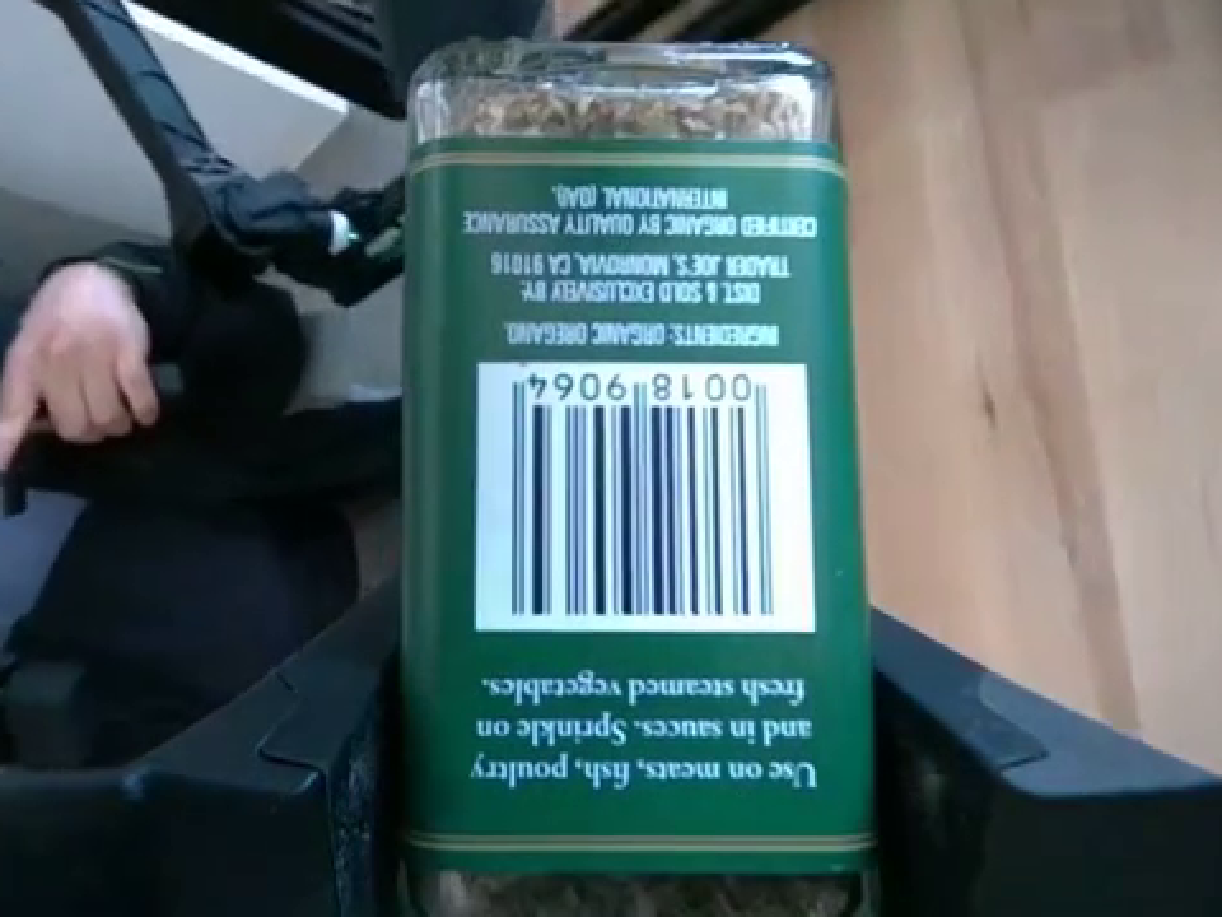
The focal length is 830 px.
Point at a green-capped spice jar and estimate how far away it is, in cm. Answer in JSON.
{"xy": [640, 673], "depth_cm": 7.5}
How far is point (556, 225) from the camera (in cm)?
7.9
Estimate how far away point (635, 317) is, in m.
0.079
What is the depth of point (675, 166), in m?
0.079
